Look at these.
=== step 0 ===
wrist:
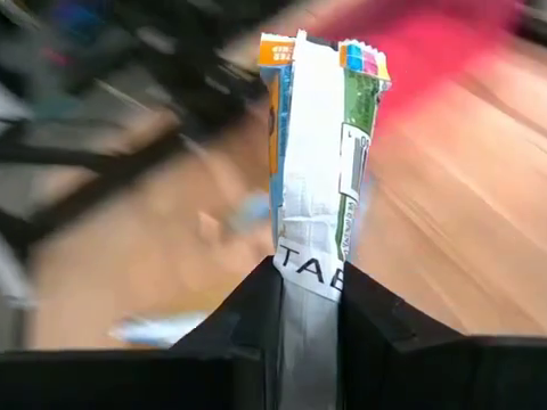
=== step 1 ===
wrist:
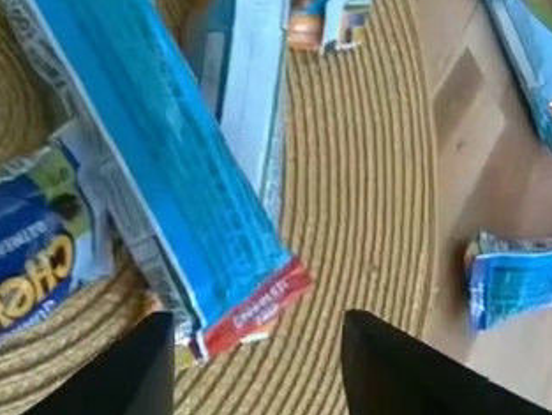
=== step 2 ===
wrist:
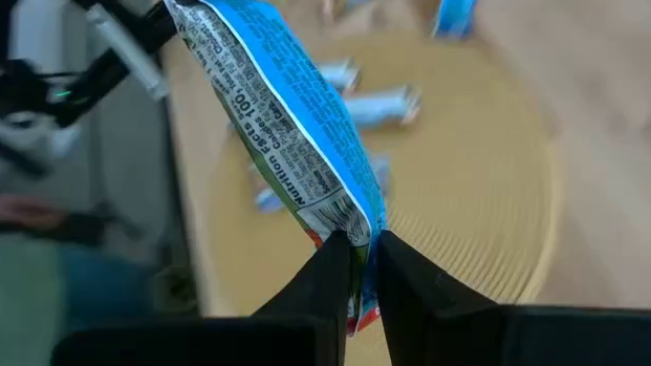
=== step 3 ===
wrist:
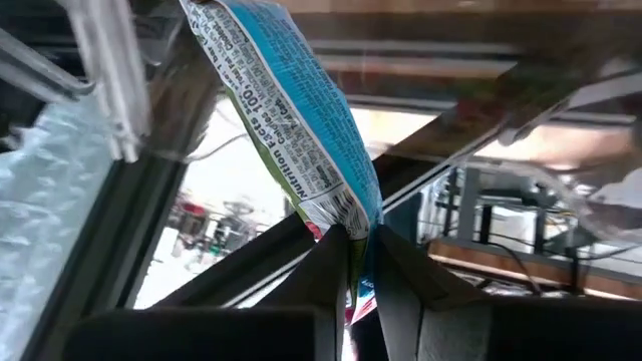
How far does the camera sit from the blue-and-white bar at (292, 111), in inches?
Approximately 3.8 in.
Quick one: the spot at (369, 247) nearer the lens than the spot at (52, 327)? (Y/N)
Y
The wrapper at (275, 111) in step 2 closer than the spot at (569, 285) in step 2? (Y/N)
Y
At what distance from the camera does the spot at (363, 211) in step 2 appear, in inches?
The camera is 3.7 in from the spot at (363, 211) in step 2.
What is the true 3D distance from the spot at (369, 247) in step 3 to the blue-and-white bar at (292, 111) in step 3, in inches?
Looks like 1.8 in.
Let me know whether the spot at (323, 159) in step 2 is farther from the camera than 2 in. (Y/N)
Y
